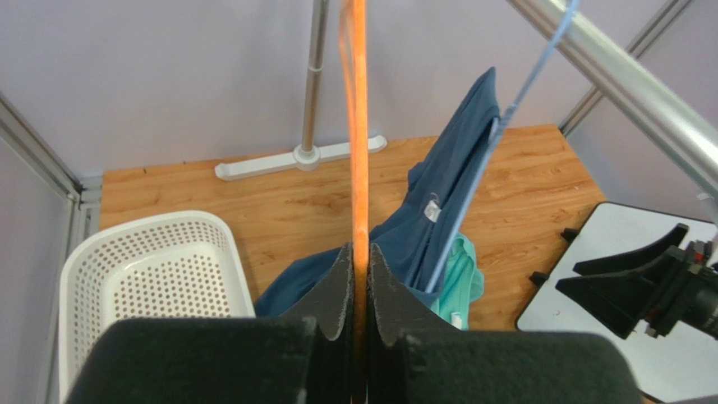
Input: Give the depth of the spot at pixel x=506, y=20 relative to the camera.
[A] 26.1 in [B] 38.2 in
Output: [A] 26.1 in
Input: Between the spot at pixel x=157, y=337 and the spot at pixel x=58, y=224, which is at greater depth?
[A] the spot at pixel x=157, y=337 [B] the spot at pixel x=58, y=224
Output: [B] the spot at pixel x=58, y=224
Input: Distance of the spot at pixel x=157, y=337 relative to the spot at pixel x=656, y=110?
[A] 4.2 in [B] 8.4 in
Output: [B] 8.4 in
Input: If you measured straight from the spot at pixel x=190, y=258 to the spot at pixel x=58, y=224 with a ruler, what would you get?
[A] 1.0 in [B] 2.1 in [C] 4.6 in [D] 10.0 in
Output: [D] 10.0 in
